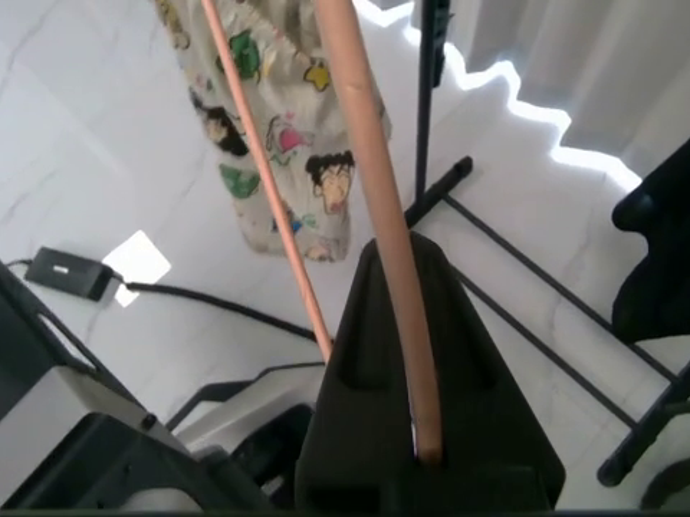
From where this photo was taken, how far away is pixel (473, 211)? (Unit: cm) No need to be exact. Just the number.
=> 122
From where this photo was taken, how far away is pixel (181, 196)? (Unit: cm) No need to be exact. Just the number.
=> 129
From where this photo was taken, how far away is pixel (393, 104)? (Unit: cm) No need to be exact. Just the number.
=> 136
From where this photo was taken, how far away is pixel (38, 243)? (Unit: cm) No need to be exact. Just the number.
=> 128
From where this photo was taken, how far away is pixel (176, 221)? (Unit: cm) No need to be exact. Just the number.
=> 127
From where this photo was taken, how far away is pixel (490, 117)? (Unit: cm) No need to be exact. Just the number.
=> 130
